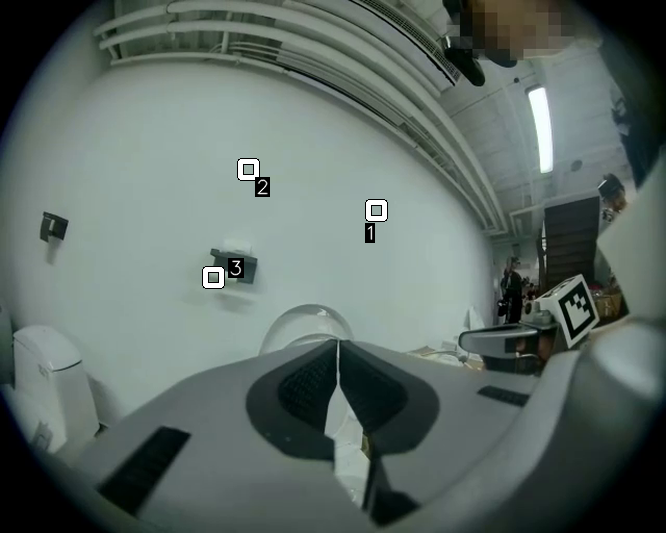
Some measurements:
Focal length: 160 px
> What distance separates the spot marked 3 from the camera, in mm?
About 450 millimeters
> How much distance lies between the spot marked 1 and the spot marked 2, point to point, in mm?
About 776 millimeters
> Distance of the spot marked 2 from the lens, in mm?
About 611 millimeters
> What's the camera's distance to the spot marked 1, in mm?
About 975 millimeters
